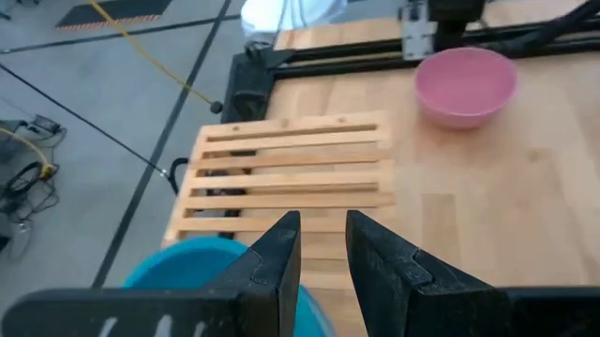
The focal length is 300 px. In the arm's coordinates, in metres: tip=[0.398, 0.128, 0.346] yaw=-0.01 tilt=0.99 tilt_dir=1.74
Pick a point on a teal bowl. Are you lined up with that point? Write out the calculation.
Teal bowl: pixel (191, 267)
Going straight down, the gripper lands: below the image
Offset right in the image ≈ -0.117 m
Offset up in the image ≈ 0.021 m
Image right, in the arm's axes = (cos(yaw), sin(yaw)) = (cos(-0.01), sin(-0.01)) = (1.000, -0.010)
Image up, in the arm's axes = (-sin(yaw), cos(yaw)) = (0.010, 1.000)
Move = offset right × image right + offset up × image up = -0.117 × (1.000, -0.010) + 0.021 × (0.010, 1.000) = (-0.117, 0.022) m
Goal = tip + move = (0.398, 0.128) + (-0.117, 0.022) = (0.281, 0.150) m
Length of the move = √((-0.117)² + 0.022²) = 0.119 m
Lined up (within 0.02 m)? 0.119 ≥ 0.02, so no
